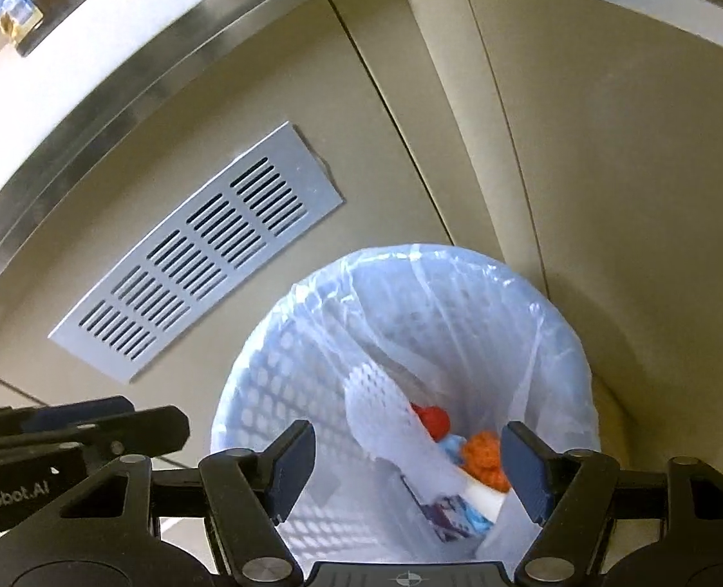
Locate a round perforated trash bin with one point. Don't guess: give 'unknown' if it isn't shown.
(261, 366)
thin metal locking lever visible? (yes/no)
No
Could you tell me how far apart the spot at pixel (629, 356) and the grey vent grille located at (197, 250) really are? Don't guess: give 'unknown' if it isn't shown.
Straight line: 317 millimeters.
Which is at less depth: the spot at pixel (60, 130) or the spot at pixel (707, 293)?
The closer one is the spot at pixel (707, 293).
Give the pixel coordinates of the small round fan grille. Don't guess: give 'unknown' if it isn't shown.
unknown
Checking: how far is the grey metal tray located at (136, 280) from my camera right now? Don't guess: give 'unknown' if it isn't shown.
unknown
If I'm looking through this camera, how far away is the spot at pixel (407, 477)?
Looks like 382 millimeters.
